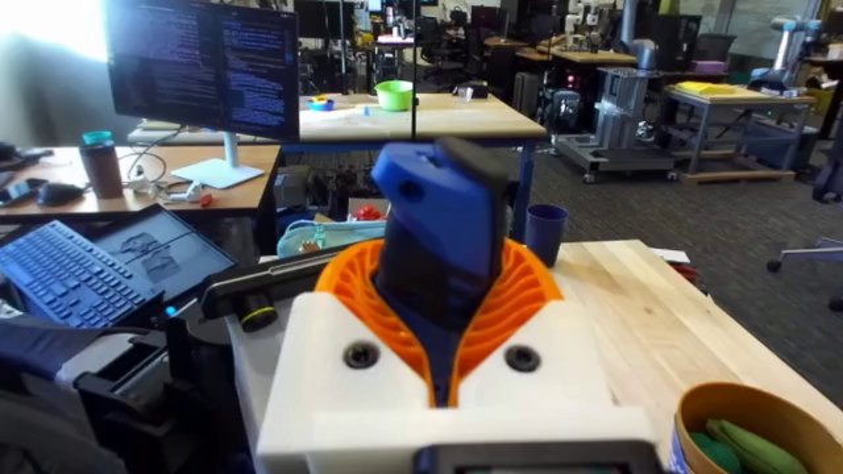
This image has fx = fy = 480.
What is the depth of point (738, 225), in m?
2.997
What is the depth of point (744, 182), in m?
3.735
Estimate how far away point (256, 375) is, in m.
0.253
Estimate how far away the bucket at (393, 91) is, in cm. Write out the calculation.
Actual size ≈ 16.3 cm
Opposite edges: (377, 96), (411, 96)
Size in pixels = 411 - 377 = 34 px
Distance from the camera = focal length × actual size / size in pixels = 480 × 16.3 / 34 = 230.1 cm
